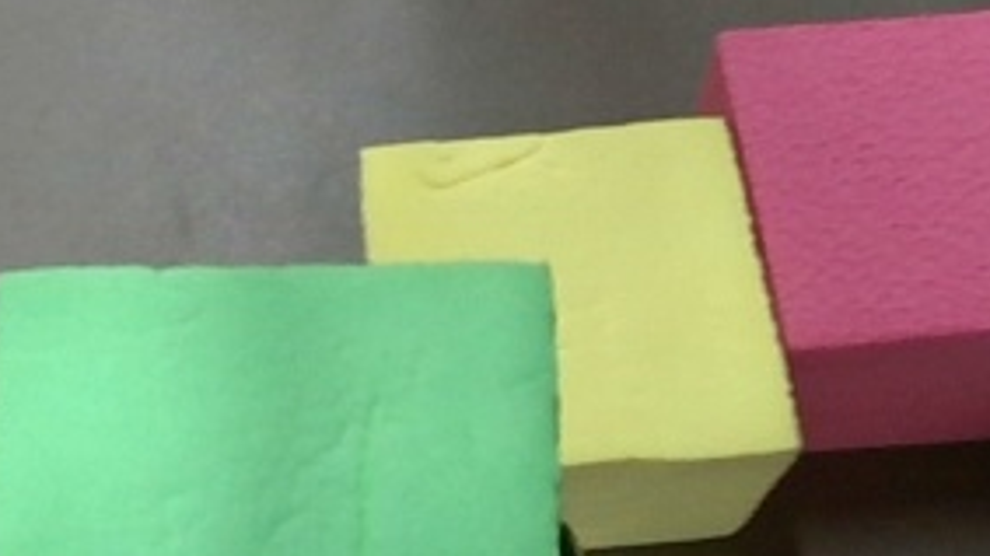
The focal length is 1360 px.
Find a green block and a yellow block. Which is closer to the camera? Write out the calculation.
Green block: pixel (264, 498), depth ≈ 13.3 cm
Yellow block: pixel (638, 211), depth ≈ 22.3 cm
Depths: 13.3 < 22.3
Closer to the camera: green block
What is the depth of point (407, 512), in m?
0.132
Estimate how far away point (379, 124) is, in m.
0.304
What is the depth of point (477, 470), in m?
0.134
